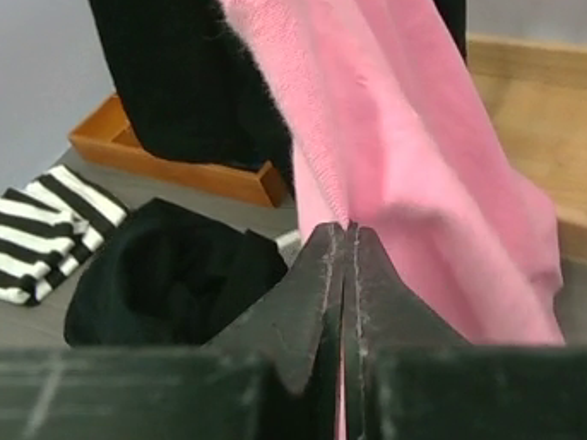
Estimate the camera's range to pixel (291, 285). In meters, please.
Approximately 0.106 m
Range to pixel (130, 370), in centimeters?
Approximately 3.5 cm
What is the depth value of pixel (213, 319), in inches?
Approximately 17.9 in
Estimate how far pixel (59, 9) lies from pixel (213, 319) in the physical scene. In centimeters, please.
Approximately 72.9 cm
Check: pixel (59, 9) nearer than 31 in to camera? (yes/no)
No
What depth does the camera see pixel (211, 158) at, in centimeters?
Approximately 51.0 cm
